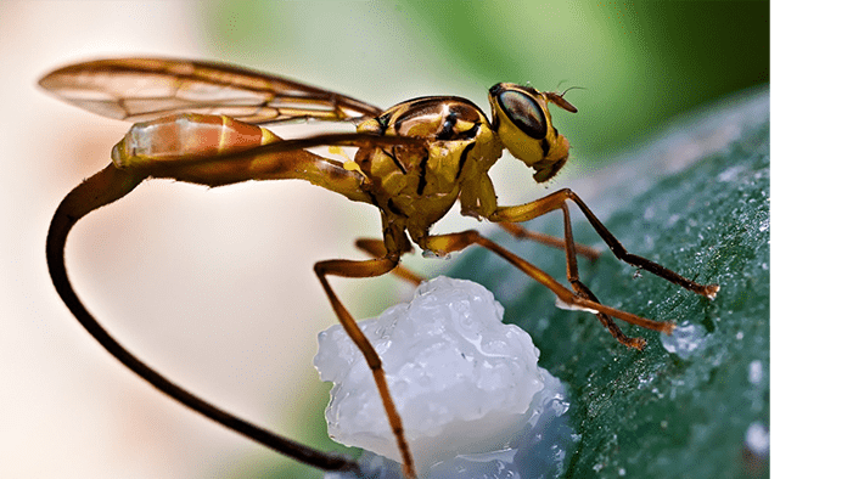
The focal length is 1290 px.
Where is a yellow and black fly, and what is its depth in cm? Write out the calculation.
Location: (381, 175)
Edges: (40, 83), (717, 287)
Apparent size = √((717 − 40)² + (287 − 83)²) = 707 px
Actual size ≈ 2.0 cm
Distance from the camera = focal length × actual size / apparent size = 1290 × 2.0 / 707 = 3.6 cm
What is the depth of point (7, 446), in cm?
4.9
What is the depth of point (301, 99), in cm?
3.9
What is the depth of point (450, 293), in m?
0.034
